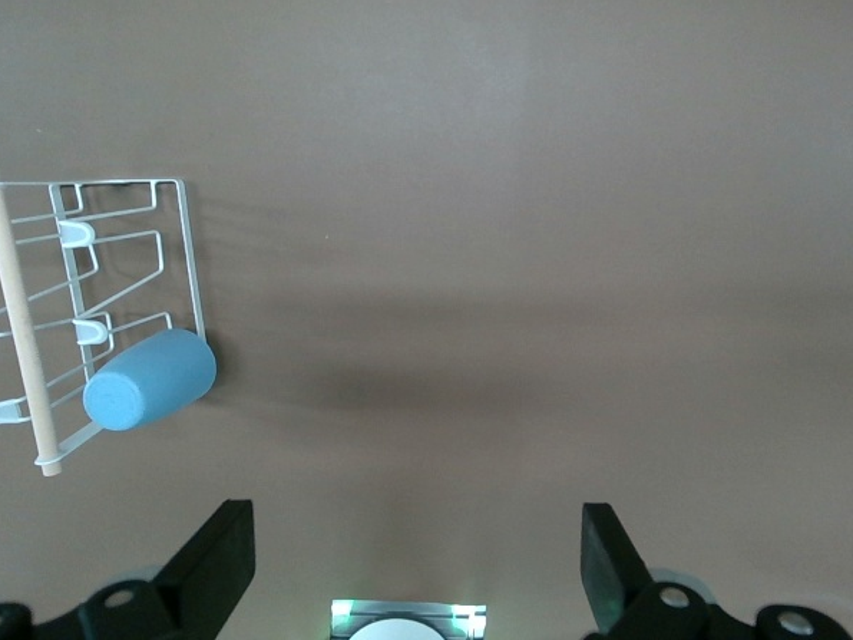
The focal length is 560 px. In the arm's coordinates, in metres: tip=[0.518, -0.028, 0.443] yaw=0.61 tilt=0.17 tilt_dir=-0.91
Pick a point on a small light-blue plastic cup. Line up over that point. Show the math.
Small light-blue plastic cup: at (162, 373)
Going straight down, the gripper lands at: (441, 252)
Offset right in the picture ≈ -0.252 m
Offset up in the picture ≈ -0.083 m
Picture right, in the arm's axes = (cos(yaw), sin(yaw)) = (cos(0.61), sin(0.61)) = (0.820, 0.573)
Picture up, in the arm's axes = (-sin(yaw), cos(yaw)) = (-0.573, 0.820)
Move = offset right * picture right + offset up * picture up = -0.252 * (0.820, 0.573) + (-0.083) * (-0.573, 0.820) = (-0.159, -0.212) m
New position = tip + move = (0.518, -0.028) + (-0.159, -0.212) = (0.359, -0.240) m
Length of the move = sqrt((-0.159)^2 + (-0.212)^2) = 0.265 m
Lined up already (within 0.02 m)? 0.265 >= 0.02, so no
